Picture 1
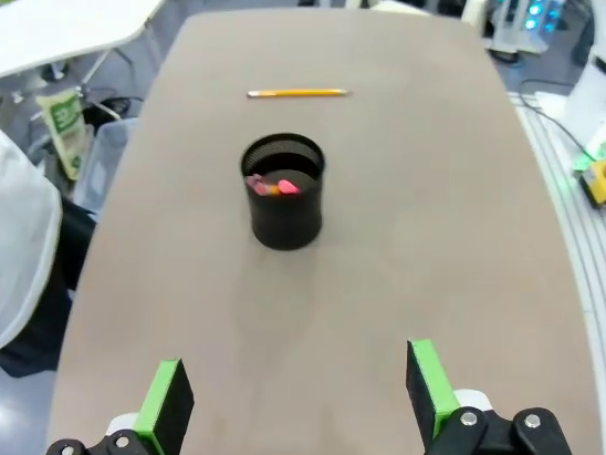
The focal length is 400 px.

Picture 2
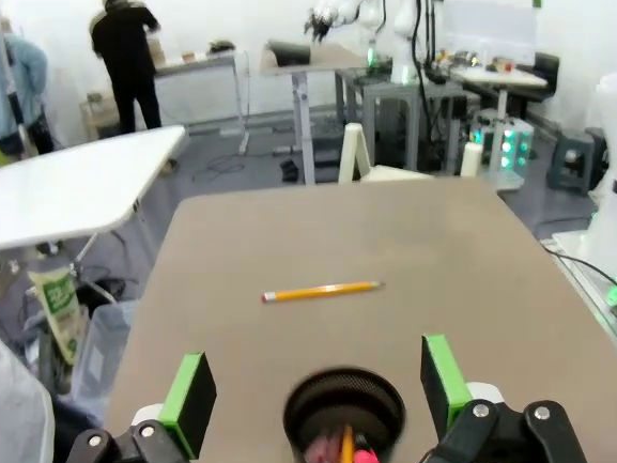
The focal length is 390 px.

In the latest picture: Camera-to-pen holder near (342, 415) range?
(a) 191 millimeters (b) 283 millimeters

b

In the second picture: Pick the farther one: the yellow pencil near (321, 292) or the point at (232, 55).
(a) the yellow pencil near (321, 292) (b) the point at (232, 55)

b

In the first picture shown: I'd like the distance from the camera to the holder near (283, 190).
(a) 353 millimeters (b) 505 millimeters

a

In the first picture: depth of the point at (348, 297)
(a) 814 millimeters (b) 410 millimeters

b

